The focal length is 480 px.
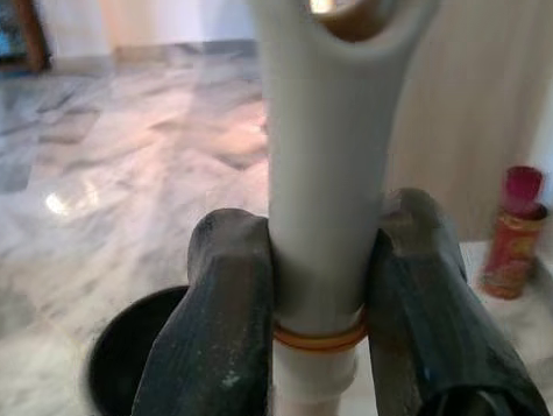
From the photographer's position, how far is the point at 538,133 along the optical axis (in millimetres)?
1079

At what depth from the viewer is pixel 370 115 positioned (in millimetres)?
67

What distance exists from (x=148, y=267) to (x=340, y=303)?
1.228 metres

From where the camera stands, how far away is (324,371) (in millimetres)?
100

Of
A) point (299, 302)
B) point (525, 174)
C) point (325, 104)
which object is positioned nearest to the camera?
point (325, 104)

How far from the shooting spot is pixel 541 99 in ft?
3.423

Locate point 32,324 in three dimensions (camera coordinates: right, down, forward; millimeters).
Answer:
(-569, 271, 1112)

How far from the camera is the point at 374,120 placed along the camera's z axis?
2.69 inches

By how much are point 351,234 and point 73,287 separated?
126.3 centimetres

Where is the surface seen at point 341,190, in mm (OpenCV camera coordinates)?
(10, -3, 73)

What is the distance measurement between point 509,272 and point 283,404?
1078 millimetres

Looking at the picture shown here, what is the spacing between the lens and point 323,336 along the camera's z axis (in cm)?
9.3

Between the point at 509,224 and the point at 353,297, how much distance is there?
3.343 ft

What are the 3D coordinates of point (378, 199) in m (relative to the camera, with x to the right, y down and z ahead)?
(0.017, -0.001, 0.080)

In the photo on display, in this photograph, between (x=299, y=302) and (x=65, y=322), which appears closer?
(x=299, y=302)

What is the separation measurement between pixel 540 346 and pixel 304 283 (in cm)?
108.4

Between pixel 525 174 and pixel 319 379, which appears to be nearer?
pixel 319 379

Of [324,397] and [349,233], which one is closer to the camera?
[349,233]

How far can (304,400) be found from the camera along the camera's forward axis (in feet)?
0.348

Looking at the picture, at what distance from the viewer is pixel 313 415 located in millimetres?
114

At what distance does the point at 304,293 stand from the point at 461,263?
33 millimetres

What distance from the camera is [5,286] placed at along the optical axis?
1230 mm

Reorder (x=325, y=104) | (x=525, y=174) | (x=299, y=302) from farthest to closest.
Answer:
1. (x=525, y=174)
2. (x=299, y=302)
3. (x=325, y=104)
